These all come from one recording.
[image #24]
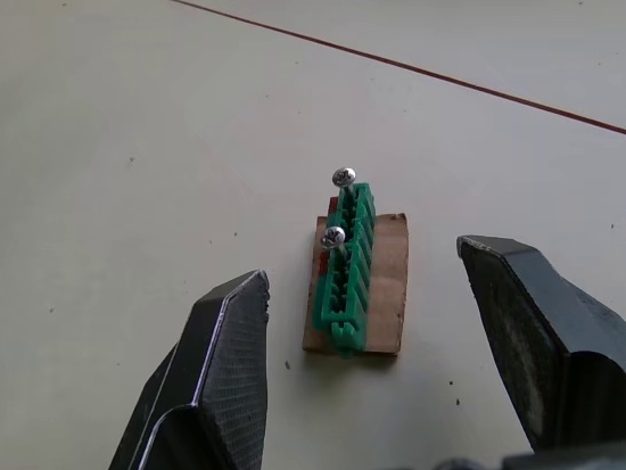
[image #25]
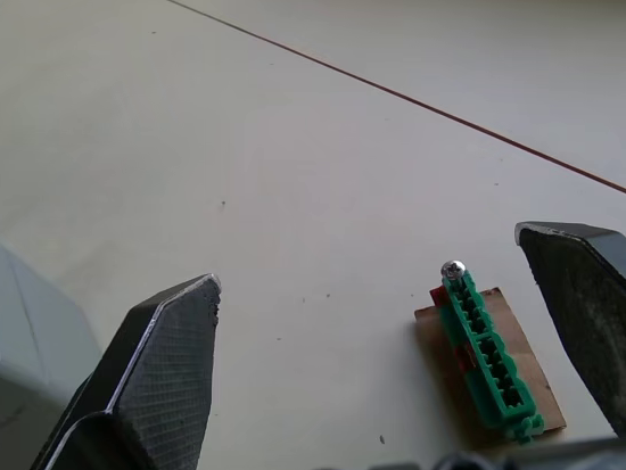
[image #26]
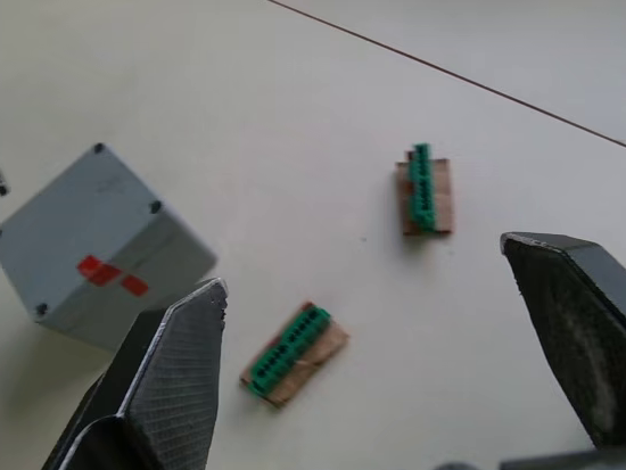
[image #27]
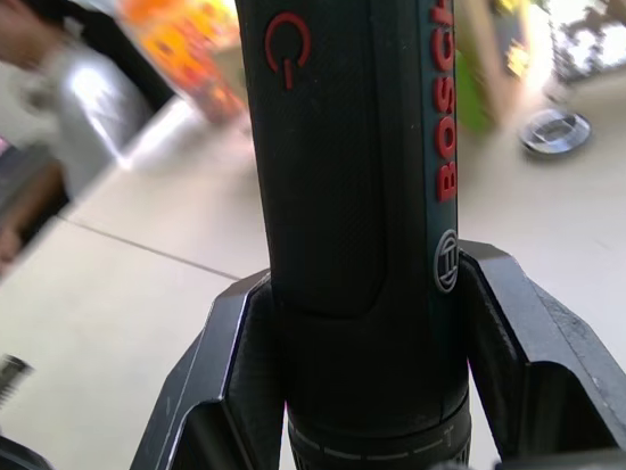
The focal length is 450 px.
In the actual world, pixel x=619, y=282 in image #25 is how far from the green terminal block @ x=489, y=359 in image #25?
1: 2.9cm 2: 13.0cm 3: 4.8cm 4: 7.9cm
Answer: 3
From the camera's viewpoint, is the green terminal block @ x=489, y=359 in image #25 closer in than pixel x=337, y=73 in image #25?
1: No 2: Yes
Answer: 2
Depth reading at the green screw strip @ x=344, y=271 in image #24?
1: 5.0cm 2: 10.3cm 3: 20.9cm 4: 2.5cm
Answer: 2
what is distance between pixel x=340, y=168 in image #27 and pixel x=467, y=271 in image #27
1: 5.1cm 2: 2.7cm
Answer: 2
